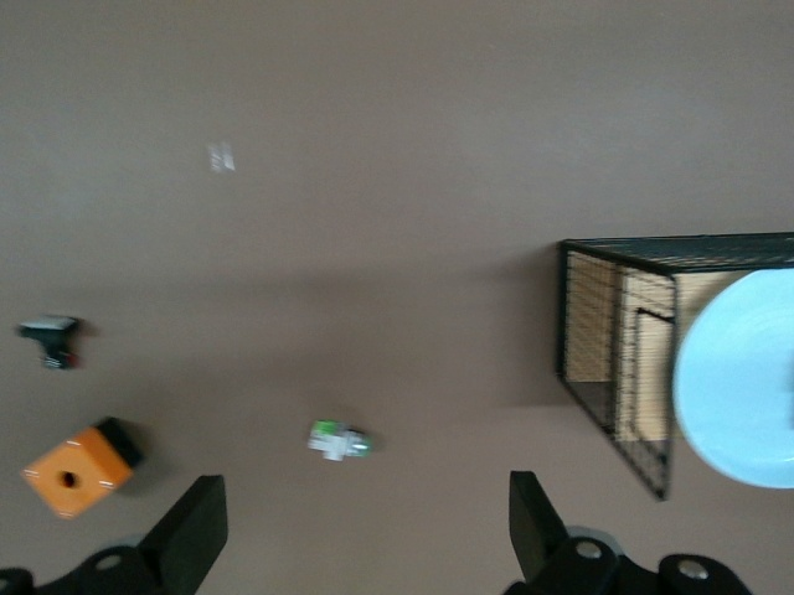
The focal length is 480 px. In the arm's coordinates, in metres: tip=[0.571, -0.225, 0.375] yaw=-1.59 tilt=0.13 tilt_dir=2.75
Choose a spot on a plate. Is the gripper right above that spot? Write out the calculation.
Plate: at (735, 362)
Going straight down, the gripper lands at: (407, 287)
Error right in the picture ~ 0.265 m
Error up in the picture ~ -0.036 m
Picture right, in the arm's axes = (cos(yaw), sin(yaw)) = (cos(-1.59), sin(-1.59)) = (-0.019, -1.000)
Picture up, in the arm's axes = (-sin(yaw), cos(yaw)) = (1.000, -0.019)
Move = error right * picture right + error up * picture up = 0.265 * (-0.019, -1.000) + (-0.036) * (1.000, -0.019) = (-0.041, -0.264) m
Target = tip + move = (0.571, -0.225) + (-0.041, -0.264) = (0.530, -0.489) m
Distance to move = sqrt((-0.041)**2 + (-0.264)**2) = 0.267 m
Lined up (within 0.02 m)? 0.267 >= 0.02, so no
